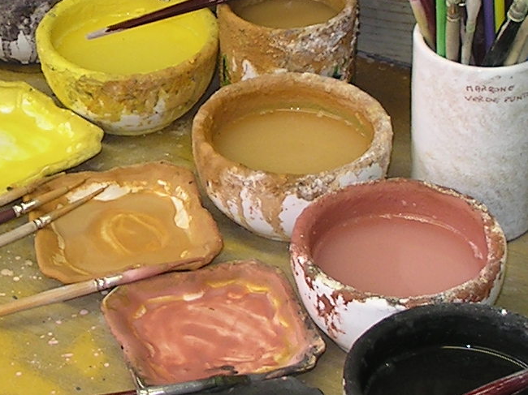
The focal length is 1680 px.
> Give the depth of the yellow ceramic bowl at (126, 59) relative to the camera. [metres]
Somewhere near 1.032 m.
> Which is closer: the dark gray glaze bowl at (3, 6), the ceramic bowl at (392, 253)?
Looks like the ceramic bowl.
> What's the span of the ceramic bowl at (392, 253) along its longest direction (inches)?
It's about 4.4 in long.
